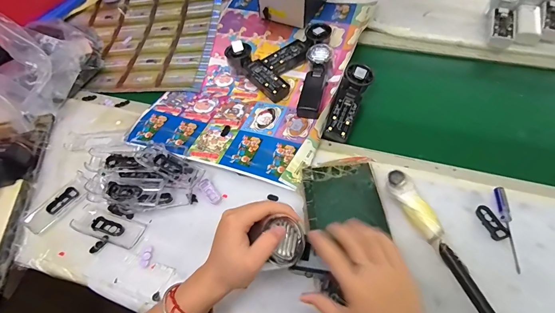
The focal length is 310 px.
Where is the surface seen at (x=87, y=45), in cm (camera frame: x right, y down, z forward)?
(-42.3, -24.6, 69.9)

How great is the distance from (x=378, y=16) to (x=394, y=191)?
0.519 metres

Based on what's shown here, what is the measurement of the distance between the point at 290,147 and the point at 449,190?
0.855ft

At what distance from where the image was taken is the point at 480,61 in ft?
2.286

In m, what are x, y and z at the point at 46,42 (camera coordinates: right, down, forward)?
(-0.448, -0.221, 0.610)

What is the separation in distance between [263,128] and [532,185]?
1.465 feet

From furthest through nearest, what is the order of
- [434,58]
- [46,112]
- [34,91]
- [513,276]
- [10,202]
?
[434,58], [46,112], [34,91], [10,202], [513,276]

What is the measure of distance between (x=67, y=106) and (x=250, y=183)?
439 mm

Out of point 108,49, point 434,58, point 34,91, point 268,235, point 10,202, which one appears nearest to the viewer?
point 268,235

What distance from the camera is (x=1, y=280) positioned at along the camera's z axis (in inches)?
17.27

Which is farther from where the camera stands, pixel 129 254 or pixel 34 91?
pixel 34 91

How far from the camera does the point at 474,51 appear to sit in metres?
0.689

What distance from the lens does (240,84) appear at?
68.7cm

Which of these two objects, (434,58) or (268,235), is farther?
(434,58)

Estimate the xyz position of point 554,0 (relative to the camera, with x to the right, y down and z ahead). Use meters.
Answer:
(0.635, -0.357, 0.720)

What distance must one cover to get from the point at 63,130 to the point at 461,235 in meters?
0.708

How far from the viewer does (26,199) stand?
513mm

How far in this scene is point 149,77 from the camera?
71.7 centimetres

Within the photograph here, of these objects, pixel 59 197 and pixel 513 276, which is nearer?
pixel 513 276

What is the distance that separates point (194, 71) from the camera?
2.362ft

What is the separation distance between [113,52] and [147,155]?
434 mm

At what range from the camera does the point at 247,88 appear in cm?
68.0

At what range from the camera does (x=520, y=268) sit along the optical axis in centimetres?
40.9
